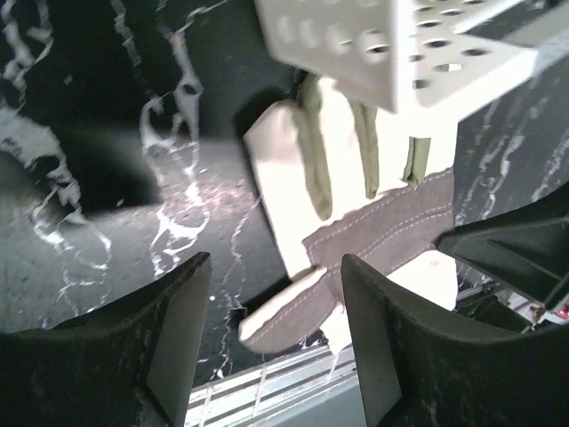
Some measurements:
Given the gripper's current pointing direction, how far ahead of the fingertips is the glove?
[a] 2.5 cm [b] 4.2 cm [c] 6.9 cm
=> [c] 6.9 cm
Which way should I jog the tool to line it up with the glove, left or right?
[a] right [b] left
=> [a] right
